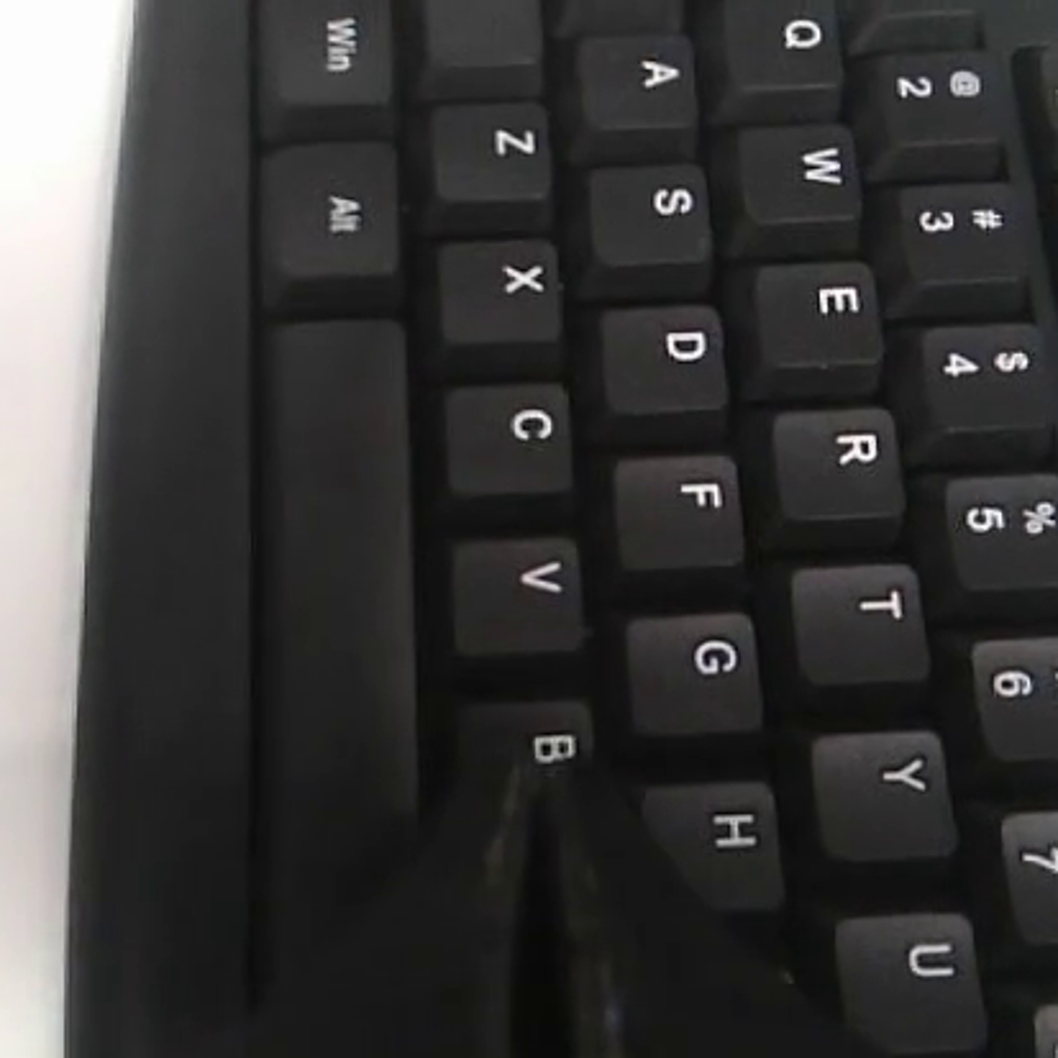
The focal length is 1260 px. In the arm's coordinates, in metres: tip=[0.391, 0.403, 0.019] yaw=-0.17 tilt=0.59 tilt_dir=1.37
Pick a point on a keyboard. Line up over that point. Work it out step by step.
Keyboard: at (831, 462)
Spot straight below the gripper: (529, 912)
Gap right in the picture ≈ 0.035 m
Gap up in the picture ≈ 0.051 m
Picture right, in the arm's axes = (cos(yaw), sin(yaw)) = (cos(-0.17), sin(-0.17)) = (0.986, -0.169)
Picture up, in the arm's axes = (-sin(yaw), cos(yaw)) = (0.169, 0.986)
Move = gap right × picture right + gap up × picture up = 0.035 × (0.986, -0.169) + 0.051 × (0.169, 0.986) = (0.043, 0.044) m
Target = tip + move = (0.391, 0.403) + (0.043, 0.044) = (0.434, 0.447) m
Length of the move = √(0.043² + 0.044²) = 0.062 m
Lined up to begin with (within 0.02 m)? 0.062 ≥ 0.02, so no
